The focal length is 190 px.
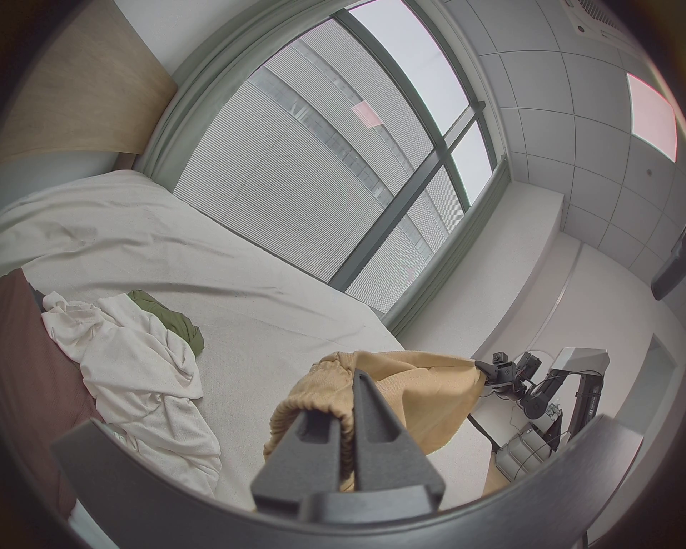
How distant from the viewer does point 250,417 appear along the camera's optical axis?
0.246 metres

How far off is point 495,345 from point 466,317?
81.4 centimetres

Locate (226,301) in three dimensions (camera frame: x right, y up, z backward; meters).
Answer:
(-0.317, -0.070, -0.450)

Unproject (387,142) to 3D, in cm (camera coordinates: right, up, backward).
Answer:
(34.6, 102.3, -121.7)

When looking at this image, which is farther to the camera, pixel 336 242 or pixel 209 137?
pixel 336 242

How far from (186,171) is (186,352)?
1.062m

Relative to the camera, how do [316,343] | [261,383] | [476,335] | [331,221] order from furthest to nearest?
[476,335] → [331,221] → [316,343] → [261,383]

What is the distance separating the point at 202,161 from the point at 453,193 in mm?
2165

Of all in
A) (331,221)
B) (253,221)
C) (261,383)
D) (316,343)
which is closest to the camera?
(261,383)

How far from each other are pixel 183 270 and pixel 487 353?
114.76 inches

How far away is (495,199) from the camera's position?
182.6 cm

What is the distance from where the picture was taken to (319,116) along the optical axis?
3.095 feet

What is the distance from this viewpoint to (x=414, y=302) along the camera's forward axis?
6.114 feet

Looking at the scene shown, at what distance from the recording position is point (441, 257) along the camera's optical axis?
177.6 cm

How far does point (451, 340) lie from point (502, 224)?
4.995 feet

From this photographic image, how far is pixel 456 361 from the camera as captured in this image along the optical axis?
270 millimetres

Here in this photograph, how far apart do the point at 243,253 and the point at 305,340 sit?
0.516 meters

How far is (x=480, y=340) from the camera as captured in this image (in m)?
1.558

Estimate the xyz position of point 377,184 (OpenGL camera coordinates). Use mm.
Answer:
(270, 715, -1359)

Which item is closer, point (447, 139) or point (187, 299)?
point (187, 299)

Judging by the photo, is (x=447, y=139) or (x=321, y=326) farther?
(x=447, y=139)

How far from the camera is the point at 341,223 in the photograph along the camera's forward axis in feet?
4.548

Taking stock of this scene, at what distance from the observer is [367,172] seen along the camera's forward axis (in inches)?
50.10
